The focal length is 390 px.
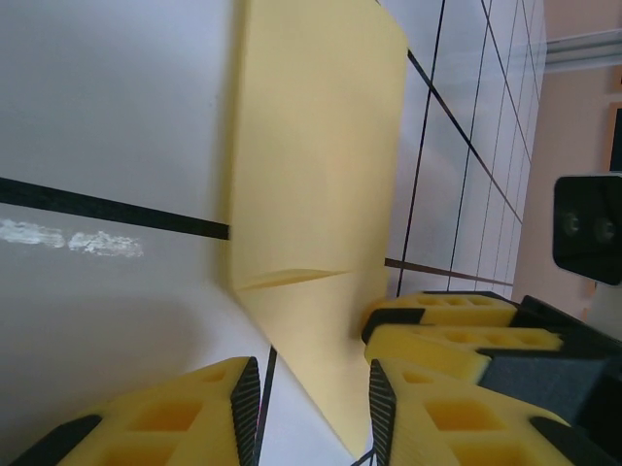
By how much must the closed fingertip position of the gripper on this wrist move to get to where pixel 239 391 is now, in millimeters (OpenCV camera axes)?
(-15, -3, -17)

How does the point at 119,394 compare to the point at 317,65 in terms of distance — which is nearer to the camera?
the point at 119,394

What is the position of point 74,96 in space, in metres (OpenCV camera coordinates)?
(-0.042, -0.025, 0.068)

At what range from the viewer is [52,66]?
0.213 ft

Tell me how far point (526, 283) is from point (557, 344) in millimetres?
610

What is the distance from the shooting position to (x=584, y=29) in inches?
24.65

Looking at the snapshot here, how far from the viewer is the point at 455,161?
26.8 centimetres

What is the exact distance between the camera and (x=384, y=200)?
6.86 inches

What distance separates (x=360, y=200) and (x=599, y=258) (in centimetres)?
9.4

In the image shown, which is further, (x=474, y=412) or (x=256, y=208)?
(x=256, y=208)

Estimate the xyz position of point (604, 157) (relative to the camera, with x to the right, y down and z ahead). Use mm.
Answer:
(492, -129, 632)

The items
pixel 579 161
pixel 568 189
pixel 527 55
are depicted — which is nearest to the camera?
pixel 568 189

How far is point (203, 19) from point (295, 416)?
12.8 cm

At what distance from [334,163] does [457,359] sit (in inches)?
3.00

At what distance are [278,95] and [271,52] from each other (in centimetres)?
1.1

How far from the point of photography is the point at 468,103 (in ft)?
0.914

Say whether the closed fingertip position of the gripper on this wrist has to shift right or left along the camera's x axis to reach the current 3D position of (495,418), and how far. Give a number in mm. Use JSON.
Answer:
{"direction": "right", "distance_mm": 30}

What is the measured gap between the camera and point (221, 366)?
0.276 feet

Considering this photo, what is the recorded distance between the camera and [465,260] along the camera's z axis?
323 millimetres

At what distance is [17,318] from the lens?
6.5cm

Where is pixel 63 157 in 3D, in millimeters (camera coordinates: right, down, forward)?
(-44, -14, 68)

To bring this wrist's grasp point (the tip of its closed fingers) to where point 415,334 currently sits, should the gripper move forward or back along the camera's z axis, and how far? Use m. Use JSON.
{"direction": "forward", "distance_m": 0.037}

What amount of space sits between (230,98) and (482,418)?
0.089m

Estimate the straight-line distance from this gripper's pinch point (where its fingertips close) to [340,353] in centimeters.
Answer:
6.7

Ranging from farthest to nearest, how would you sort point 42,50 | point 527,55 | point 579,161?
point 579,161 → point 527,55 → point 42,50

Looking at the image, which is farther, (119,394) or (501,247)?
(501,247)

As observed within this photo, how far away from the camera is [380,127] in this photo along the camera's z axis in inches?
6.42
